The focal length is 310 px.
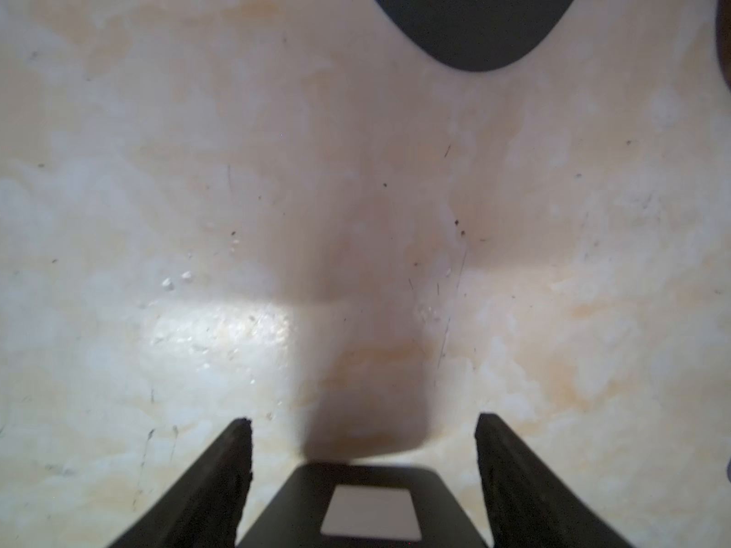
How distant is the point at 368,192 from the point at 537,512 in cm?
9.9

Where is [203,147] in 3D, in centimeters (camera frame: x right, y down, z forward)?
(-5.6, -4.1, 10.6)

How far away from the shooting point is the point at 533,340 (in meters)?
0.155

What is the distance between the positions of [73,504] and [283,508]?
11.9cm

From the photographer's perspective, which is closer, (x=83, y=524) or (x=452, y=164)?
(x=452, y=164)

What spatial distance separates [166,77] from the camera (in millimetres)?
98

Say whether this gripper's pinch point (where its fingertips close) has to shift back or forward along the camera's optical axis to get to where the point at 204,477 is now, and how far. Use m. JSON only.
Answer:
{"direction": "back", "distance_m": 0.025}

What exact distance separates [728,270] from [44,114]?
29.7 centimetres

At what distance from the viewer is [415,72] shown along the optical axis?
0.106 metres

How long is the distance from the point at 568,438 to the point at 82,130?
267 millimetres

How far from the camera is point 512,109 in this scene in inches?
4.52

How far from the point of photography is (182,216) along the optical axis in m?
0.113

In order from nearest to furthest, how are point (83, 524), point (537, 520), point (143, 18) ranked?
point (537, 520), point (143, 18), point (83, 524)

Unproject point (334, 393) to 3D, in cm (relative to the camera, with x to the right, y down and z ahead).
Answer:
(-1.5, 5.4, 14.9)

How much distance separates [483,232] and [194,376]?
0.139 m

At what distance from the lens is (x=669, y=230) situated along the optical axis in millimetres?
143

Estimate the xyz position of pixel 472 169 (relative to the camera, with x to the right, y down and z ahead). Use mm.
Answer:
(42, -39, 121)

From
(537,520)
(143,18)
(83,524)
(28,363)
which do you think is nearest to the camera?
(537,520)

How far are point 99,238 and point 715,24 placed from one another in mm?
241

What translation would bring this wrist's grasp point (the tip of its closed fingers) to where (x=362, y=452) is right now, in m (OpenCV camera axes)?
(0.000, 0.040, 0.070)

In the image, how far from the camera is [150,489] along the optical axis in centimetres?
15.6

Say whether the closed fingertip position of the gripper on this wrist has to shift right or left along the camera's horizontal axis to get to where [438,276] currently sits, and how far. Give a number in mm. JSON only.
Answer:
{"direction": "right", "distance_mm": 33}

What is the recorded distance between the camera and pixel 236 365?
13.7 centimetres

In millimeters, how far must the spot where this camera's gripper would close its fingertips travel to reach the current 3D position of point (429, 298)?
65

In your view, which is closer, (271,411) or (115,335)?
(115,335)

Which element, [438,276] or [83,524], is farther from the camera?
[83,524]

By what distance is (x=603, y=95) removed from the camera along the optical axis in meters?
0.117
